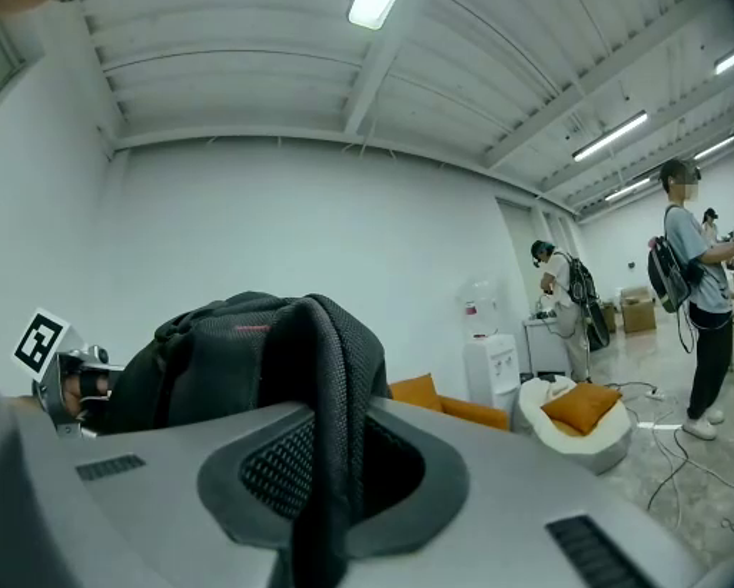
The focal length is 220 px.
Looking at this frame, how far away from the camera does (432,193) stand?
215.0cm

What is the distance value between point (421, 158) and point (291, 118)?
58.95 inches

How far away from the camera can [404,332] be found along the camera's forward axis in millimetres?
1648

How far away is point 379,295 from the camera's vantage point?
162.8 centimetres

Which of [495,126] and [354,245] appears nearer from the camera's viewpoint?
[354,245]

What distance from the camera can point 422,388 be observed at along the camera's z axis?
142.4 centimetres

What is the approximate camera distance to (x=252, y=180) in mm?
1395

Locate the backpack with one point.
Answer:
(226, 348)

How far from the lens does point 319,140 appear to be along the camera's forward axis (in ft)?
5.664

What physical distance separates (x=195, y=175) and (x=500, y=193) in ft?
12.165

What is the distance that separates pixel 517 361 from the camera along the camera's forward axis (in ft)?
5.111

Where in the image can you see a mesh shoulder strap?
(326, 461)

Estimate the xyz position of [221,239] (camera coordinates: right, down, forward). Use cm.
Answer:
(-96.9, -36.8, 122.8)

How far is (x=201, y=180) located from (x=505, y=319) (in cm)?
315.5

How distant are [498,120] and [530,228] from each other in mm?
2174

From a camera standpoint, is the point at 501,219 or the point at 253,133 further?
the point at 501,219

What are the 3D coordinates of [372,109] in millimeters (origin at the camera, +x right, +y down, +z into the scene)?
(90, -1617, 1560)

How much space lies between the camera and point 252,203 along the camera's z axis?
1.365 metres

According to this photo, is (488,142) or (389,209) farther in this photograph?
(488,142)
